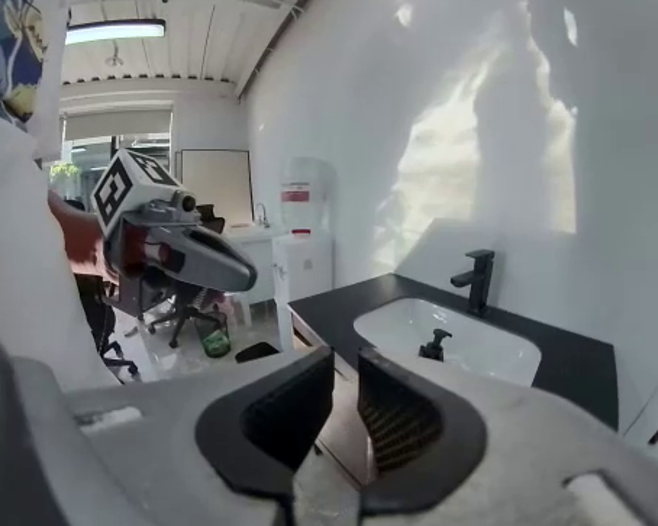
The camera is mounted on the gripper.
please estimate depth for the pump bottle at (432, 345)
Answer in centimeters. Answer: 52.8 centimeters
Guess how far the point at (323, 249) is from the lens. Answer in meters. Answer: 1.277 meters
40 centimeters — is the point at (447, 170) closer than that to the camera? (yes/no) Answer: No
